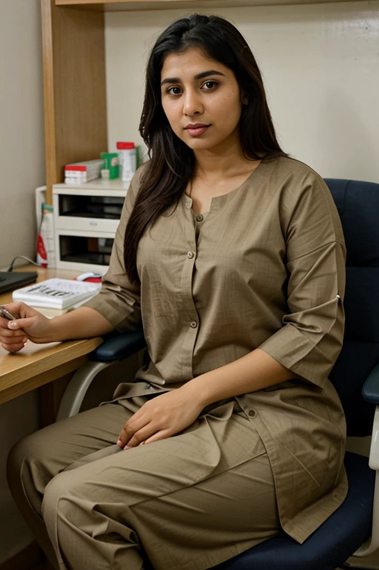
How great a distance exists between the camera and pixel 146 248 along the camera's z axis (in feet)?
5.91

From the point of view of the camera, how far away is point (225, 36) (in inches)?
66.3

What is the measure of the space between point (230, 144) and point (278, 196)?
186 mm

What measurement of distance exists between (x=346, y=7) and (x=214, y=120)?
783 mm

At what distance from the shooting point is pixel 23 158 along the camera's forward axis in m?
2.44

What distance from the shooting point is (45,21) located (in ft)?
7.64

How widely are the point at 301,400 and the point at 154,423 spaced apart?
0.32m

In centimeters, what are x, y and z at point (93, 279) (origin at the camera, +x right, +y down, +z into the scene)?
(-27, -2, 224)

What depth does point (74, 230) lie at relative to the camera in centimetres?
238

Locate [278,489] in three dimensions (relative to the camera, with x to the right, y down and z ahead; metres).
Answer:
(0.17, 0.39, 1.54)

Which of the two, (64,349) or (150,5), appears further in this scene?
(150,5)

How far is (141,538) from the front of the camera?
147 centimetres

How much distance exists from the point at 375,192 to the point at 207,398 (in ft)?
2.08

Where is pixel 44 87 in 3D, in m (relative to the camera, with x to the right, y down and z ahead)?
(-0.43, -0.59, 2.38)

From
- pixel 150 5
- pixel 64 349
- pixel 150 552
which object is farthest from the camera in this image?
pixel 150 5

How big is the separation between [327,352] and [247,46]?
68cm

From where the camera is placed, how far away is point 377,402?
1.61 metres

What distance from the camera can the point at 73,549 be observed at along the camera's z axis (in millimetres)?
1452

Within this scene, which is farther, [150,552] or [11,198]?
[11,198]

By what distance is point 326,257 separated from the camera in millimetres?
1640

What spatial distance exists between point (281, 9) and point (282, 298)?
3.35 ft

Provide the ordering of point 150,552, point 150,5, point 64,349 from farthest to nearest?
point 150,5
point 64,349
point 150,552

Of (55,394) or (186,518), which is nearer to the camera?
(186,518)
